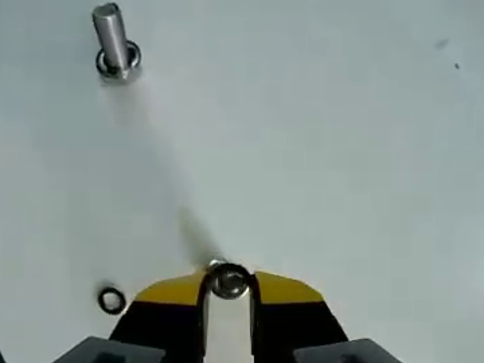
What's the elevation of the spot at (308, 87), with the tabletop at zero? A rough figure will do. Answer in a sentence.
Its height is 0 in.
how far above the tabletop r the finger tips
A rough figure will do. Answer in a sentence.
I'd estimate 2 in.
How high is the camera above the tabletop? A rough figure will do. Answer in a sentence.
The camera is at 7 in.
